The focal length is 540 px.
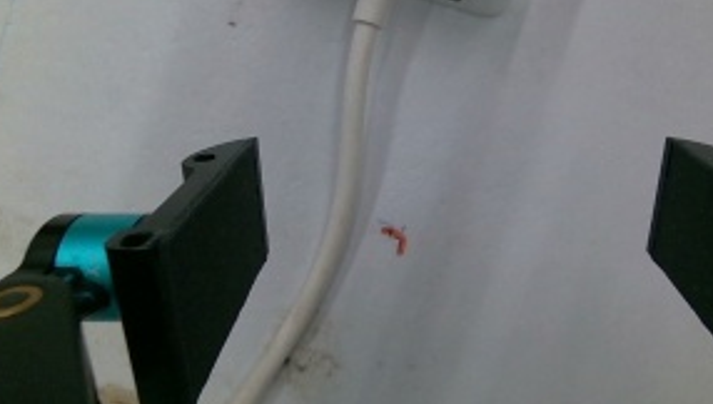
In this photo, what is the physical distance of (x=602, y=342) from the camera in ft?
0.609

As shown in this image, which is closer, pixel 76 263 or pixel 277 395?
pixel 76 263

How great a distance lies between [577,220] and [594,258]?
0.015 m

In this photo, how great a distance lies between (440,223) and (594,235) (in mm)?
54

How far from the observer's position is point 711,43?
17.3 centimetres

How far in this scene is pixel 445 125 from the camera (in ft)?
0.605

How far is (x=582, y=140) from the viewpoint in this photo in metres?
0.180

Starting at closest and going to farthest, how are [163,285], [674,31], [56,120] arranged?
[163,285] → [674,31] → [56,120]

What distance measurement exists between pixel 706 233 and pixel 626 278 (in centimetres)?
10.5

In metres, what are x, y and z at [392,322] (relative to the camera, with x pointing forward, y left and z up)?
(0.192, -0.013, -0.042)

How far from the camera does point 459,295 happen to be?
0.189m

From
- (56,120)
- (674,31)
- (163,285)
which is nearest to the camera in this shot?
(163,285)

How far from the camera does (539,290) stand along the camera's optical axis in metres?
0.186

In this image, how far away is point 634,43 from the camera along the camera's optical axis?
17.5 cm

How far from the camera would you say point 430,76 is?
18.4 cm

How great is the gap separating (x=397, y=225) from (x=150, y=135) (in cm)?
9.2

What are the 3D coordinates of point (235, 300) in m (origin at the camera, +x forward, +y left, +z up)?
(0.096, 0.020, -0.017)

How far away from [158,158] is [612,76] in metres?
0.161

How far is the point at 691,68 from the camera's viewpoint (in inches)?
6.86

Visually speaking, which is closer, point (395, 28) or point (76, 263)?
point (76, 263)

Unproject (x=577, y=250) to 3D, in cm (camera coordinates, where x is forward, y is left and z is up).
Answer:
(18.4, -7.7, -1.7)

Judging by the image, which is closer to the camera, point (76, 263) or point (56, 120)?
point (76, 263)
